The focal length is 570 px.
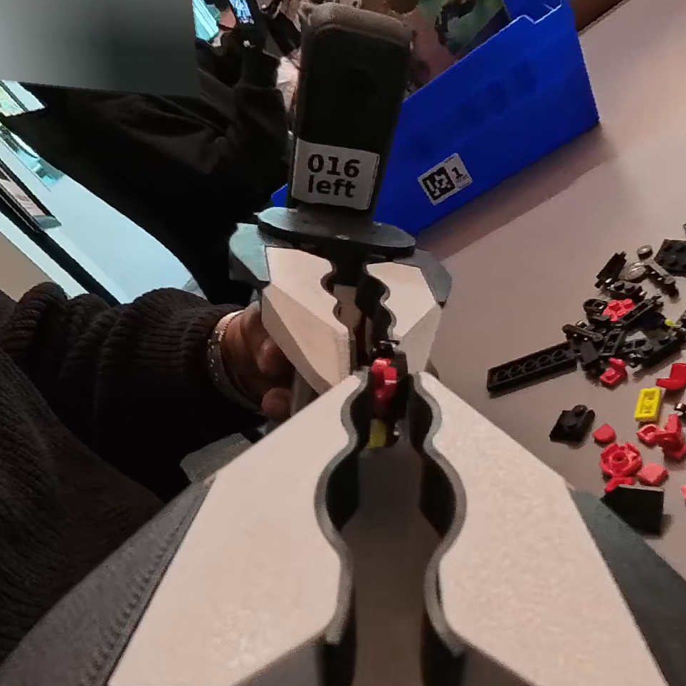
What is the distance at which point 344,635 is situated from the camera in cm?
6.7

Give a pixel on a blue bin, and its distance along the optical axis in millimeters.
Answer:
(509, 98), 482 millimeters

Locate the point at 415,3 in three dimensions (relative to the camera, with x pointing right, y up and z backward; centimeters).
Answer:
(7.0, 29.4, -56.2)

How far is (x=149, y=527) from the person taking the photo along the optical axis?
86mm

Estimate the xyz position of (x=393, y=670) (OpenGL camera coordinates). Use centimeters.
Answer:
(2.0, -13.1, -20.8)

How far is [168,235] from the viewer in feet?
4.125

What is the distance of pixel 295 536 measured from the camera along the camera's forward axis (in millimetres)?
82

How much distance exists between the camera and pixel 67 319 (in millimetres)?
440

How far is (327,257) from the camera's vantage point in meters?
0.259

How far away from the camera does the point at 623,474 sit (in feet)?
0.683

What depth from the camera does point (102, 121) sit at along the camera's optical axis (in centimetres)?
116.1
